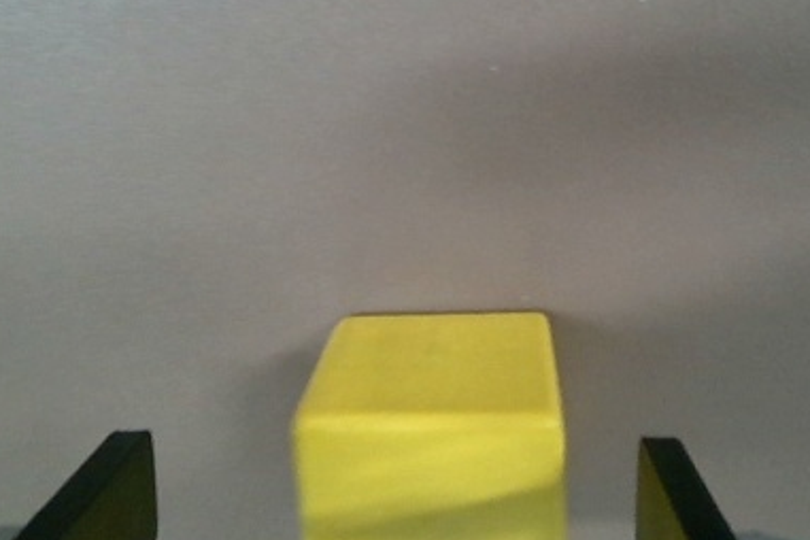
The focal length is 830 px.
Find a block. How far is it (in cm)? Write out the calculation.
Location: (434, 498)
Edge pixels: (297, 483), (565, 478)
Size in the image = √((565 - 297)² + (483 - 478)²) = 268 px
Real size ≈ 4.9 cm
Depth = focal length · real size / size in the image = 830 · 4.9 / 268 = 15.2 cm
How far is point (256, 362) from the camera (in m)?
0.199
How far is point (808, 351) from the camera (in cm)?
19.1
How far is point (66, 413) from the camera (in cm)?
20.4
